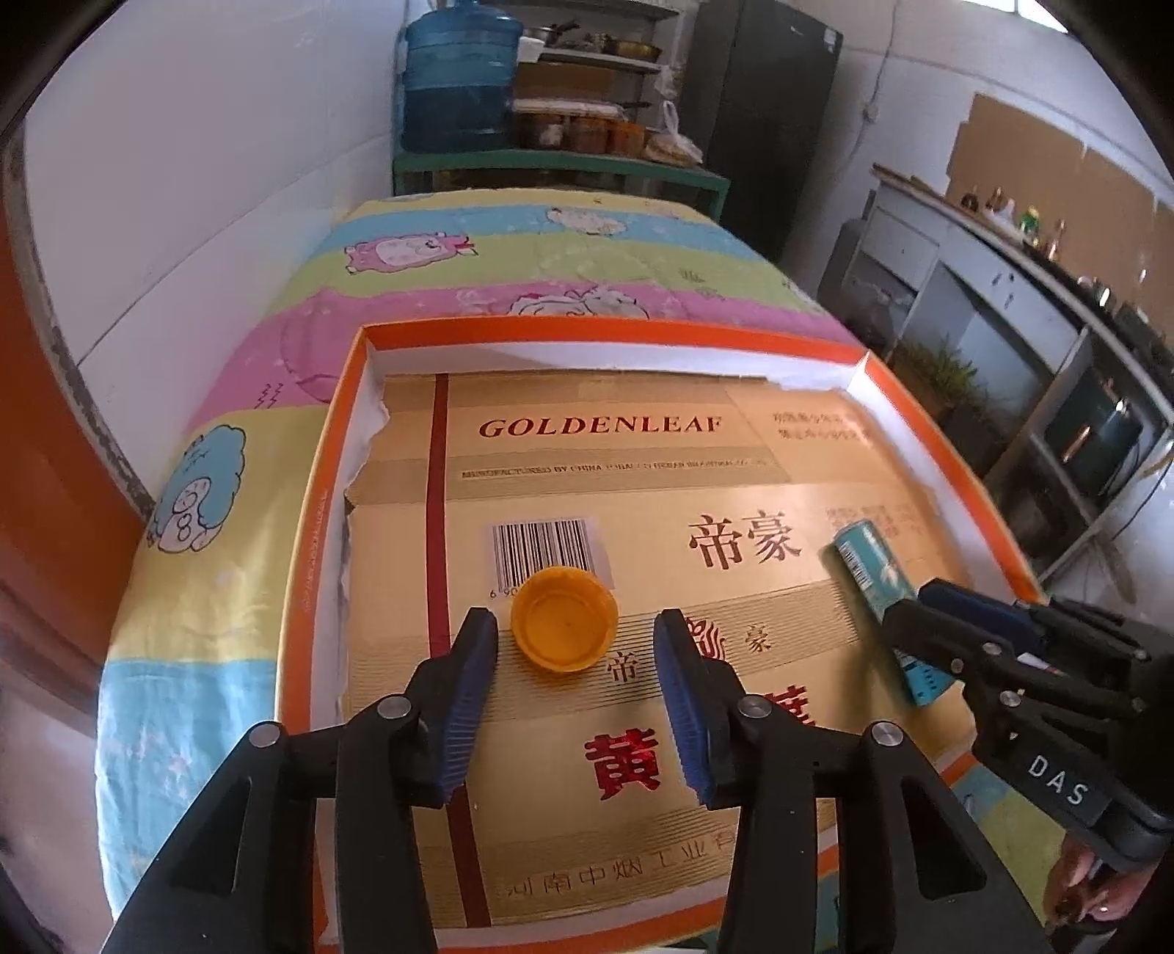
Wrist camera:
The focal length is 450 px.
(1) With the gripper camera view in mind, would the round orange plastic cap at x=564, y=617 be narrower than 2 inches? (yes/no)
Solution: Yes.
(2) Picture-wise, does getting the round orange plastic cap at x=564, y=617 to the shallow orange-rimmed cardboard tray at x=458, y=346 require moving it down or up?
Solution: Up.
(3) versus the shallow orange-rimmed cardboard tray at x=458, y=346, is the round orange plastic cap at x=564, y=617 farther or closer in camera depth?
Solution: Closer.
